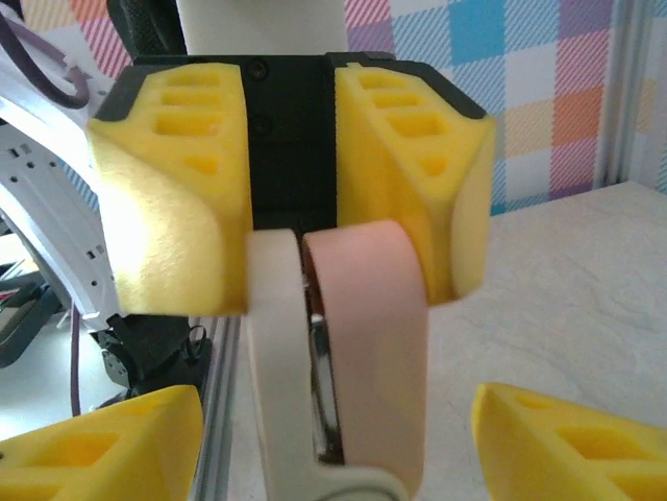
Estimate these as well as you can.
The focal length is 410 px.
The straight-line distance between the spot at pixel (314, 91) and the mini stapler located at (360, 334) is 3 inches.
The distance between the camera and the spot at pixel (473, 314) comes out to 20 inches.
Along the camera's viewing axis, the mini stapler located at (360, 334) is 2 inches out.
Relative to the camera, the spot at pixel (314, 91) sits at a depth of 5 inches.
